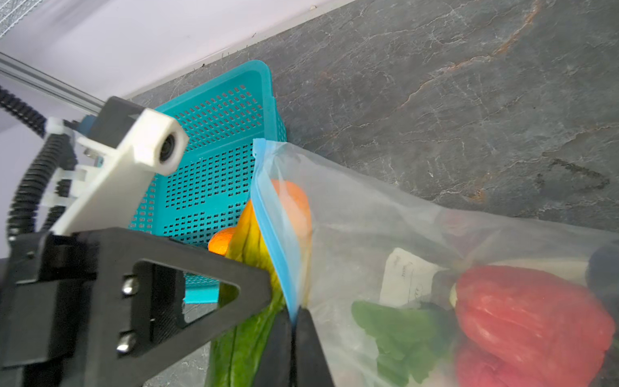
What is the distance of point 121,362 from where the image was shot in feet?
0.36

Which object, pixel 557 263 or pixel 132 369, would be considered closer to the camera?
pixel 132 369

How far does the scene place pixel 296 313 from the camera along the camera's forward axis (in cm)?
9.1

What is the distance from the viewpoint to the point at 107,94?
673 mm

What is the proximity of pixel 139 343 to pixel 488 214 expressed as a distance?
0.31 meters

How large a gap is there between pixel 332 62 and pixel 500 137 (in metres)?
0.24

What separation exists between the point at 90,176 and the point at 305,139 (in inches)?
11.25

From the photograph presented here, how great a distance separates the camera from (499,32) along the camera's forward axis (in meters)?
0.32

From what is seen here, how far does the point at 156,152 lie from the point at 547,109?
1.188 feet

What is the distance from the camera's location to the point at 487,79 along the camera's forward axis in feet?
1.03

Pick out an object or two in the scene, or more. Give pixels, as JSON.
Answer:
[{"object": "light-blue zipper", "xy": [271, 213]}]

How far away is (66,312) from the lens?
0.10 meters

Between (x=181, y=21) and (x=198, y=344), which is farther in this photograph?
(x=181, y=21)

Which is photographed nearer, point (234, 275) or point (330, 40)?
point (234, 275)

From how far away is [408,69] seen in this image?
0.35 m

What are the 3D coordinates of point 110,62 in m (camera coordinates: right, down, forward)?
(-0.454, -0.279, 0.567)

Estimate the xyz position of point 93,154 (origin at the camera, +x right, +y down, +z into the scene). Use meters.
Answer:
(-0.127, -0.021, 0.150)

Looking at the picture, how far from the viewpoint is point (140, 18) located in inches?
18.46
